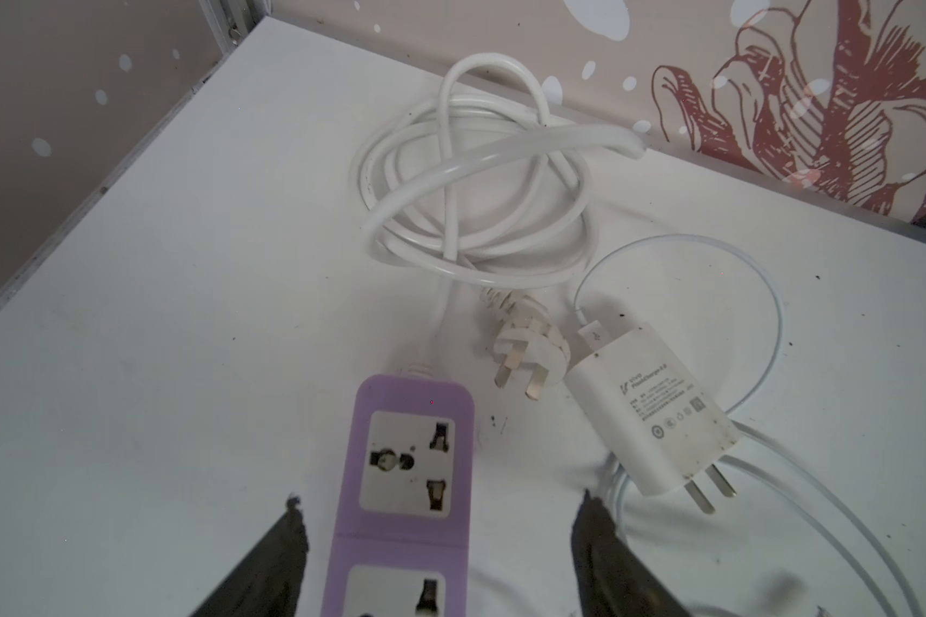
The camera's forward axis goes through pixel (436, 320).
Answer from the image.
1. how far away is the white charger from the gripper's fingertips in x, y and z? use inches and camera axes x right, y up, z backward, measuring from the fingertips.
(3.6, 0.5, -2.4)
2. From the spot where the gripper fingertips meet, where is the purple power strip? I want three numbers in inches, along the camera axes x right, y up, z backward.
(-0.3, 0.9, -2.1)
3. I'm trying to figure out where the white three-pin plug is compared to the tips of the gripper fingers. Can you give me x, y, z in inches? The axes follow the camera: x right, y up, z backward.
(1.7, 1.4, -3.0)
